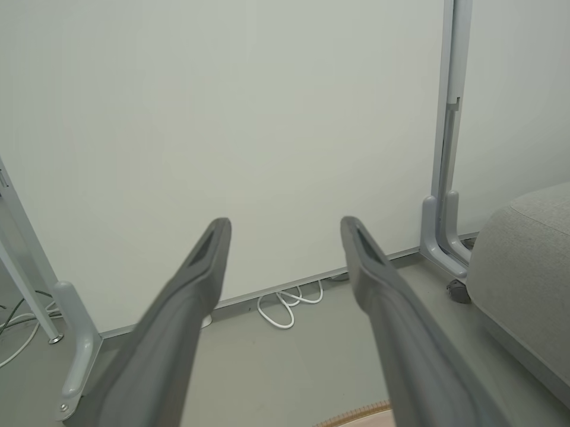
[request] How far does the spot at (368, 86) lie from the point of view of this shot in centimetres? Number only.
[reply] 64.2
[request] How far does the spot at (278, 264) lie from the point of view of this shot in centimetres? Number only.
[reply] 77.1
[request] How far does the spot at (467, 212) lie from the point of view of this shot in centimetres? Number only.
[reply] 86.6
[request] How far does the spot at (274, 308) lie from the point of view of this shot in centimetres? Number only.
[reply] 83.5
